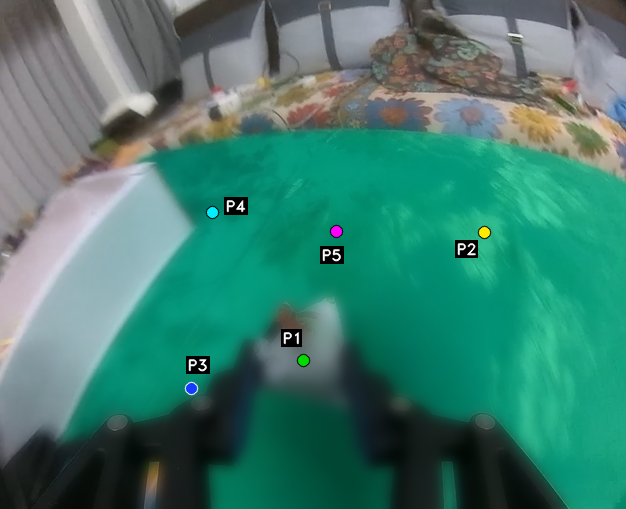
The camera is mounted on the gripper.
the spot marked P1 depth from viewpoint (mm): 104
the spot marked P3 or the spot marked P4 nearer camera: spot marked P3
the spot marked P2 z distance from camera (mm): 223
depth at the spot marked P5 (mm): 268
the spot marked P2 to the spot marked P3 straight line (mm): 280
